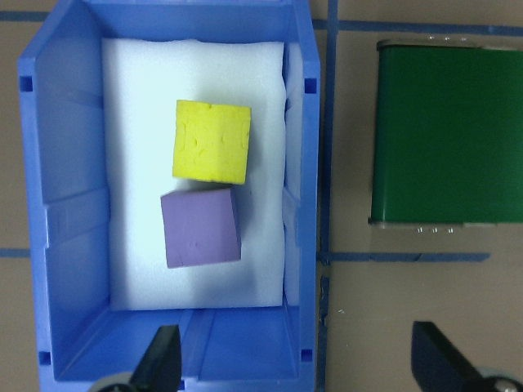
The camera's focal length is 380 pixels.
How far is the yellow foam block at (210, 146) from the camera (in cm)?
30.6
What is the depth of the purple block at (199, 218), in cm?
31.8
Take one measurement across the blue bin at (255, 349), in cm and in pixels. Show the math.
True span ≈ 19.9 cm
Edges: (28, 195), (315, 195)
Span in pixels = 315 - 28 = 287 px
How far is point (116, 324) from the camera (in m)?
0.358
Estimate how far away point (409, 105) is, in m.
0.328
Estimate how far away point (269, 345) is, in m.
0.325
